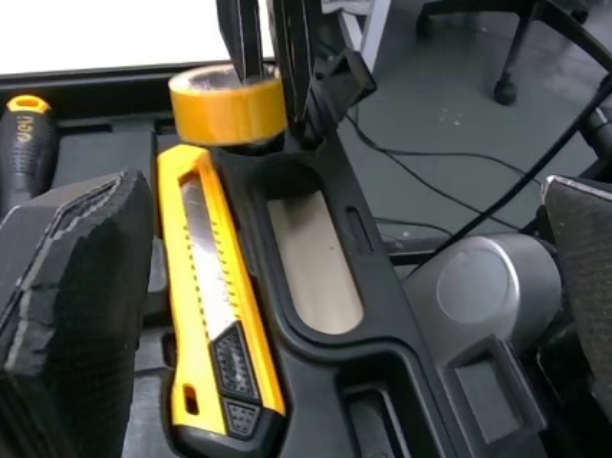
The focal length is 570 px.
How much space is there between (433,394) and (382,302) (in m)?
0.037

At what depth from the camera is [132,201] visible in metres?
0.086

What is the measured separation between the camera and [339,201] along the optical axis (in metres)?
0.237

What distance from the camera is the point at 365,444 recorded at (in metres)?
0.193

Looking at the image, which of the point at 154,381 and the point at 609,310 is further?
the point at 154,381

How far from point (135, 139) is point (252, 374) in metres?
0.122

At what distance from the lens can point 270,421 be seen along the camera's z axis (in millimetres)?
182

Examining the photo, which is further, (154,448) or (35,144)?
(35,144)

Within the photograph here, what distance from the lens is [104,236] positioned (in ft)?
0.238

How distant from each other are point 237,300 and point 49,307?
0.147 meters

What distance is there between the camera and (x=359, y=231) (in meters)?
0.232

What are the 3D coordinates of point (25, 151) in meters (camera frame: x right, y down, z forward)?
(-0.115, -0.032, 0.231)

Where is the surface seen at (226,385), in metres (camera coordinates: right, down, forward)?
(-0.026, 0.052, 0.186)

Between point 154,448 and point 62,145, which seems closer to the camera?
point 154,448

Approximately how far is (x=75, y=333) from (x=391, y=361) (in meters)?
0.152

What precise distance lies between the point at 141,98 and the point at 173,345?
0.125 metres

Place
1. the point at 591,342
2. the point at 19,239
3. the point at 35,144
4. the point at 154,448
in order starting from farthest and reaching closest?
the point at 35,144 → the point at 154,448 → the point at 591,342 → the point at 19,239

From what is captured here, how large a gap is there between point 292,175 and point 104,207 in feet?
0.562

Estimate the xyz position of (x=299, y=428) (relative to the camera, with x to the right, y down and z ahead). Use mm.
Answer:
(-2, 66, 185)

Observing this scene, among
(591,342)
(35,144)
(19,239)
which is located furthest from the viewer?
(35,144)

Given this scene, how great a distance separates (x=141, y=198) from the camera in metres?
0.091

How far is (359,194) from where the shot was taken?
0.793 feet

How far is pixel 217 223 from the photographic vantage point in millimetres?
227
